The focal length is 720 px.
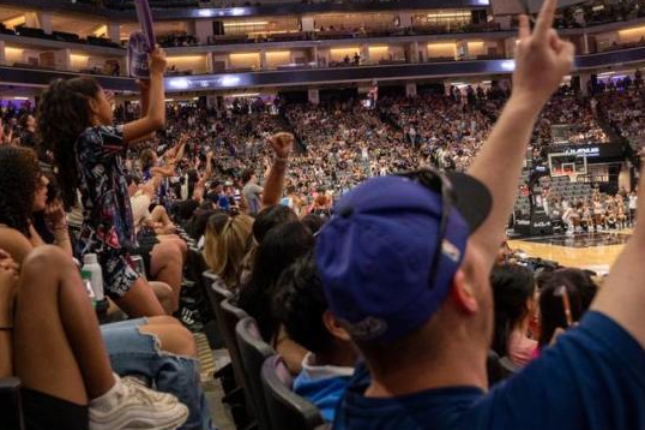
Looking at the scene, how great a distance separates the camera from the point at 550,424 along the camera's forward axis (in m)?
0.85

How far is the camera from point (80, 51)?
107 ft

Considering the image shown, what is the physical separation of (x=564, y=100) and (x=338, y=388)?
36116mm

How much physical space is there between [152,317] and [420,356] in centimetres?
241

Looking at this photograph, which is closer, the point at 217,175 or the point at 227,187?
the point at 227,187

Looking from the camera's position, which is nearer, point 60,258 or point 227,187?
point 60,258

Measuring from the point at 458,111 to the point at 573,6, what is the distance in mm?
27101

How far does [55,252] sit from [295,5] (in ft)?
120

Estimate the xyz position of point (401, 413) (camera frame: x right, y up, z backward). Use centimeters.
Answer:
(11, -27, -102)

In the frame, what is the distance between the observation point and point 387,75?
36.3 metres

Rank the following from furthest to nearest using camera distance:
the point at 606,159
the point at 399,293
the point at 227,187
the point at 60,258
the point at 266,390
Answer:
the point at 606,159, the point at 227,187, the point at 60,258, the point at 266,390, the point at 399,293

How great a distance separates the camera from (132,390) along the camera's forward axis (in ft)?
7.79

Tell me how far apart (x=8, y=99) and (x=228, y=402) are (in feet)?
95.6

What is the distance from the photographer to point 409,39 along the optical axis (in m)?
37.8

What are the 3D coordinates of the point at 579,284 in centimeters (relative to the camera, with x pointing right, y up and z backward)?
(91, -24, -268)

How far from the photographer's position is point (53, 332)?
214 cm

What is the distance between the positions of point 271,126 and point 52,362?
31372 mm

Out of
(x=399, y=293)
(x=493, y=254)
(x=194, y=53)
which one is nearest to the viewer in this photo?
(x=399, y=293)

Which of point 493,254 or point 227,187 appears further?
point 227,187

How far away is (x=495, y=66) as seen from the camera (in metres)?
37.2

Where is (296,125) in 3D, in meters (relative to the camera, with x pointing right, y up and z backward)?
(-1.25, 4.27, -34.18)

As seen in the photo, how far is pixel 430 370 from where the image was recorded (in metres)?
1.02

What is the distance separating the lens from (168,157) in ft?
23.4
